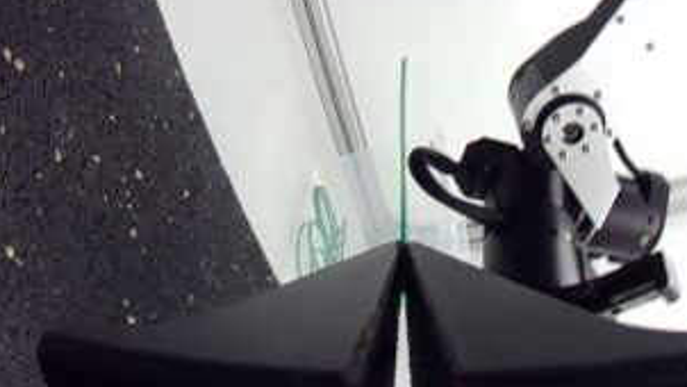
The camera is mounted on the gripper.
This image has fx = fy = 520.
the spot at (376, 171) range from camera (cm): 61.7
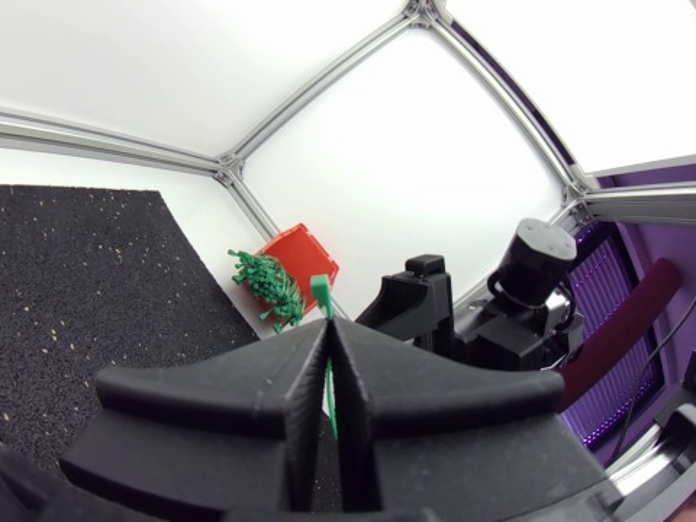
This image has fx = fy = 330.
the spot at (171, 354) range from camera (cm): 33.5
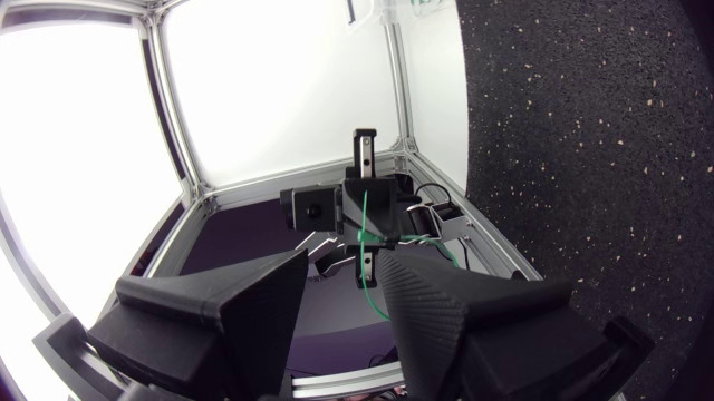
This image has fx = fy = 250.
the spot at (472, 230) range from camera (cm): 46.7
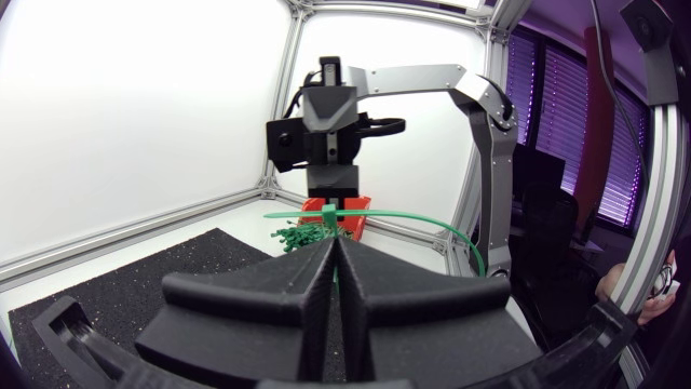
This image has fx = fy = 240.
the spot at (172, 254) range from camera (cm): 41.0
